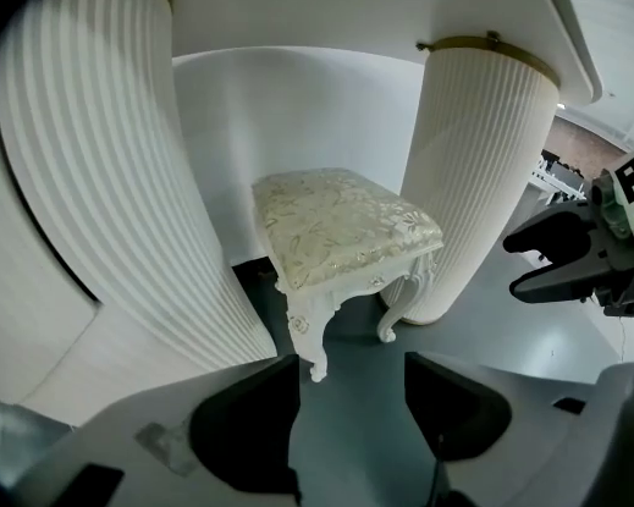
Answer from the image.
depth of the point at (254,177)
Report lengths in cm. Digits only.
55.5
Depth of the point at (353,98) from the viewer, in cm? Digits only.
47.3
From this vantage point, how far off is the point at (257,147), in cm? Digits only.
50.2
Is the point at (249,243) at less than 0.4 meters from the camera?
nope
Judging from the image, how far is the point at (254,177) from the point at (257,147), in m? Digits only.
0.092
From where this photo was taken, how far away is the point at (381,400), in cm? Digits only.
38.1
